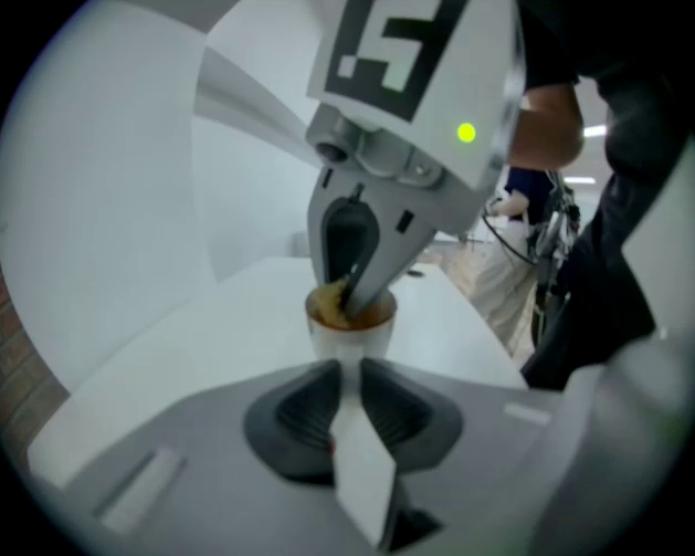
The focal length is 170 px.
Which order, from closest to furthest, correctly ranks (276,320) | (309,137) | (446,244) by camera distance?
(309,137)
(276,320)
(446,244)

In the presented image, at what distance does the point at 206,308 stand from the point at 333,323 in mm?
323

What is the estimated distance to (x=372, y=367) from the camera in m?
0.076

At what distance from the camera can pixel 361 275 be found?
4.98 inches

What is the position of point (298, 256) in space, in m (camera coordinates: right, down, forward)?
(-0.391, -0.169, 1.301)

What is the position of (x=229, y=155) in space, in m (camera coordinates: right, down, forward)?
(-0.500, -0.520, 0.518)

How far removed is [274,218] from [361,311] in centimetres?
99.6

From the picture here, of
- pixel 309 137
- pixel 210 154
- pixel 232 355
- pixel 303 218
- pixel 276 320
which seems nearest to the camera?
pixel 309 137

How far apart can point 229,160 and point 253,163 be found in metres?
0.171

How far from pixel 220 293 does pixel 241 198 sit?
53.3 centimetres

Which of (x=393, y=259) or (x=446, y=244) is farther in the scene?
(x=446, y=244)

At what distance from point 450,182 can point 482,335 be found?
23.9cm

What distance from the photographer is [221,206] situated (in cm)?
54.4

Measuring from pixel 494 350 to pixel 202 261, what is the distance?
59.7 cm

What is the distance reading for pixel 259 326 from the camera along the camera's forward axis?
250 mm

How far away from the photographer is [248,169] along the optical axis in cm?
64.7

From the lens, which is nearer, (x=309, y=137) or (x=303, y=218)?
(x=309, y=137)

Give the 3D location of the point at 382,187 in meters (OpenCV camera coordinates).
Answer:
(0.025, -0.063, 0.106)

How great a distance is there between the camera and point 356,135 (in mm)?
89

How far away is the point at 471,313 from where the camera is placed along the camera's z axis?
25.9 centimetres

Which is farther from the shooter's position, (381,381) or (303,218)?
(303,218)

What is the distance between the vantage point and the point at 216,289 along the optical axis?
14.52 inches

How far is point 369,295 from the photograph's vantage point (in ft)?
0.415
